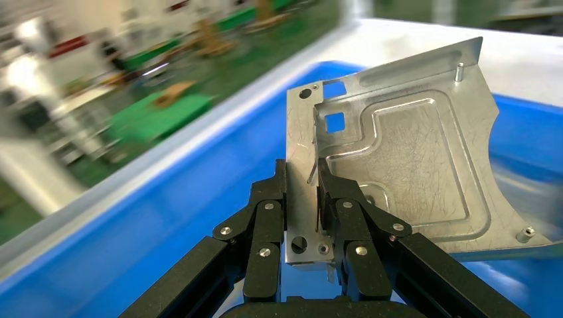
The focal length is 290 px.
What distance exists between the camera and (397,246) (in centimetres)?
10.2

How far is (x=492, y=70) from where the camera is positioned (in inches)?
20.57

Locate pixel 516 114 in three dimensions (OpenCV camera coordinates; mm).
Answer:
(279, -58, 340)

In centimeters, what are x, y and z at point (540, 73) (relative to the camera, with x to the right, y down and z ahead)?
(43.6, -15.0, 48.4)

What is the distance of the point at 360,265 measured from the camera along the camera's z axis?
91mm

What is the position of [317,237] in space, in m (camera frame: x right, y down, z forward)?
(0.018, 0.038, 0.146)

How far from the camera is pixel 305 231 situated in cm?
14.9

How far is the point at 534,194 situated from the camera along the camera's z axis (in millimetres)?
331

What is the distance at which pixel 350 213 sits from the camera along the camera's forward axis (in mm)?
116

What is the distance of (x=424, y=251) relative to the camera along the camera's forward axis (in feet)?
0.312

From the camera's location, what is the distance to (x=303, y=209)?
15.6 centimetres

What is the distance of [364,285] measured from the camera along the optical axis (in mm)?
84
